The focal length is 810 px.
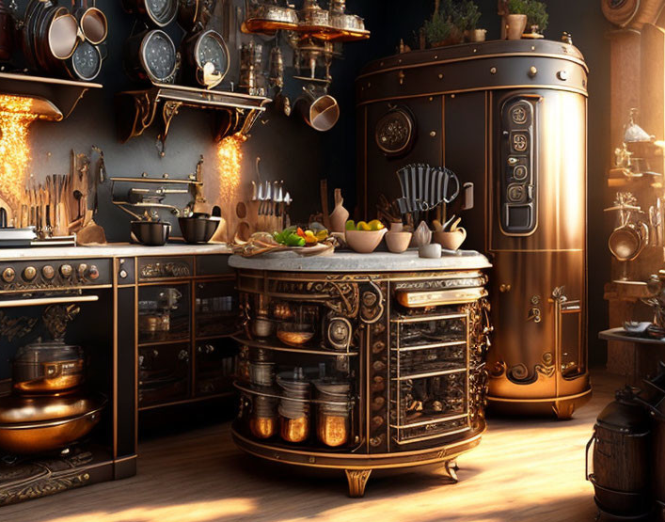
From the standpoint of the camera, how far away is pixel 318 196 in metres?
6.41

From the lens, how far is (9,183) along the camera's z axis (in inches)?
185

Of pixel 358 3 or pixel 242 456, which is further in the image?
pixel 358 3

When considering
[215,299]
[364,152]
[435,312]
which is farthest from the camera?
[364,152]

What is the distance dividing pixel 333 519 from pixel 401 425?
54cm

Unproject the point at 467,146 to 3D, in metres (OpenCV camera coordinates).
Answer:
(0.88, -0.75, 5.33)

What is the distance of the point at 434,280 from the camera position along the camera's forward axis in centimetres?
389

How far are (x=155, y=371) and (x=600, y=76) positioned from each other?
3760mm

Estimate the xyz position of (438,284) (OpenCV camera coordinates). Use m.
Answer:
(0.51, 0.11, 3.90)

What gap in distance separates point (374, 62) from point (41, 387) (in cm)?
323

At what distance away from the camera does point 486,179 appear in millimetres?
5264

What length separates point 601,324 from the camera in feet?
19.7

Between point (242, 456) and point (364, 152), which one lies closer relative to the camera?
point (242, 456)

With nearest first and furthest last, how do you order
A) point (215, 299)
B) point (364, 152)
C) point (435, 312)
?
point (435, 312), point (215, 299), point (364, 152)

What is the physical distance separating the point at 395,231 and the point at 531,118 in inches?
61.1

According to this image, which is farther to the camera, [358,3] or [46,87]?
[358,3]

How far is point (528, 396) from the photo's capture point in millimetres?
5222

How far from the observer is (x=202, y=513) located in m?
3.61

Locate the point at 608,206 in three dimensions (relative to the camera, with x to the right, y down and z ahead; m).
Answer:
(1.98, -0.39, 5.91)

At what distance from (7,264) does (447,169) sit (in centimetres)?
289

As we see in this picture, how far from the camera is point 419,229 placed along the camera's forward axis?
4.31 meters

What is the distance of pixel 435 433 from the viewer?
12.9ft

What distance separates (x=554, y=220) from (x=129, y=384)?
2825 millimetres
